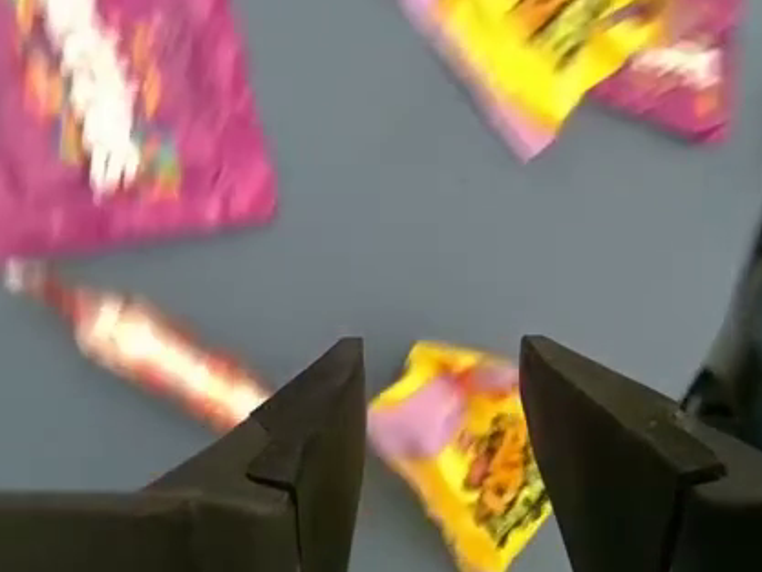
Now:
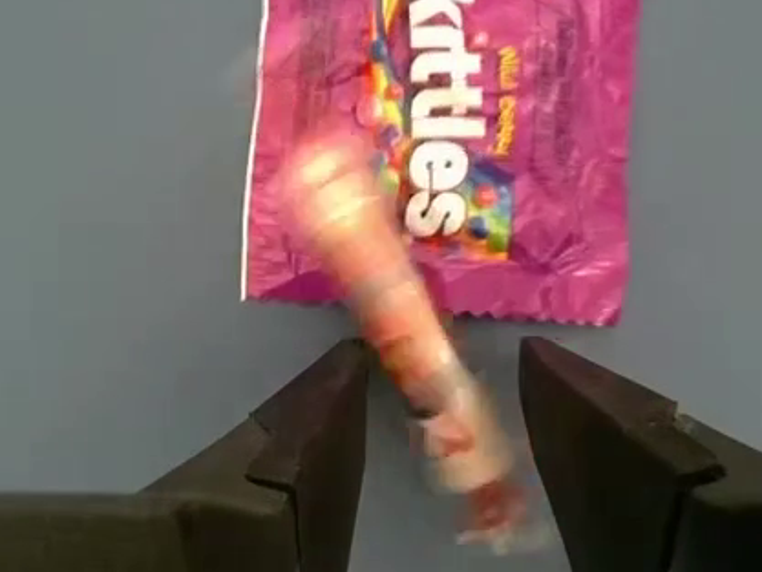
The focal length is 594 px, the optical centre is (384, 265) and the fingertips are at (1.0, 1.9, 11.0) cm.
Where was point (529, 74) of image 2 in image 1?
[162, 41]
